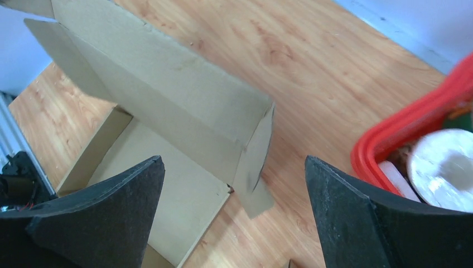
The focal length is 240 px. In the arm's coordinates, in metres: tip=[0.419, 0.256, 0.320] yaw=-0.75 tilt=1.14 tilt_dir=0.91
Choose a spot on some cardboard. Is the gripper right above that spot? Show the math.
Cardboard: pixel (124, 61)
Spot straight below the gripper: (264, 182)
Error right in the picture ≈ -0.108 m
Error up in the picture ≈ 0.103 m
Picture right, in the arm's axes = (cos(yaw), sin(yaw)) = (cos(-0.75), sin(-0.75)) = (0.732, -0.682)
Picture up, in the arm's axes = (-sin(yaw), cos(yaw)) = (0.682, 0.732)
Move = error right * picture right + error up * picture up = -0.108 * (0.732, -0.682) + 0.103 * (0.682, 0.732) = (-0.009, 0.149) m
New position = tip + move = (0.419, 0.256) + (-0.009, 0.149) = (0.410, 0.405) m
Distance to move = sqrt((-0.009)^2 + 0.149^2) = 0.149 m
Lined up (within 0.02 m)? 0.149 >= 0.02, so no
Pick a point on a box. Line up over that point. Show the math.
Box: pixel (199, 123)
Spot straight below the gripper: (264, 182)
Error right in the picture ≈ -0.037 m
Error up in the picture ≈ 0.043 m
Picture right, in the arm's axes = (cos(yaw), sin(yaw)) = (cos(-0.75), sin(-0.75)) = (0.732, -0.682)
Picture up, in the arm's axes = (-sin(yaw), cos(yaw)) = (0.682, 0.732)
Move = error right * picture right + error up * picture up = -0.037 * (0.732, -0.682) + 0.043 * (0.682, 0.732) = (0.002, 0.057) m
New position = tip + move = (0.419, 0.256) + (0.002, 0.057) = (0.421, 0.313) m
Distance to move = sqrt(0.002^2 + 0.057^2) = 0.057 m
Lined up to begin with (within 0.02 m)? 0.057 >= 0.02, so no
